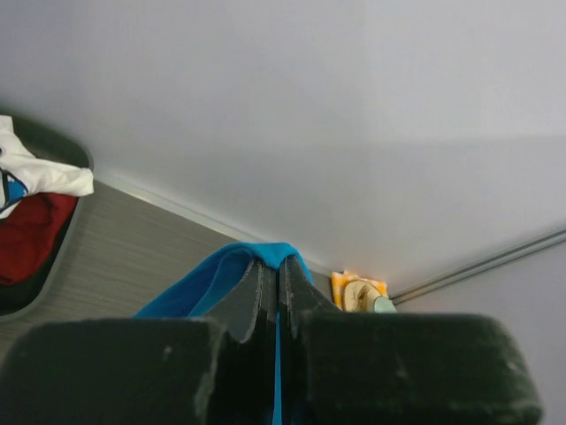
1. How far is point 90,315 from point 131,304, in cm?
around 6.9 centimeters
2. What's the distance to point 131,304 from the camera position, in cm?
around 62.7 centimeters
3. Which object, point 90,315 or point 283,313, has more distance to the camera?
point 90,315
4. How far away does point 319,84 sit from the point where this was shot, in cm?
around 56.3 centimeters
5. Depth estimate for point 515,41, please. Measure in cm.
around 50.2 centimeters
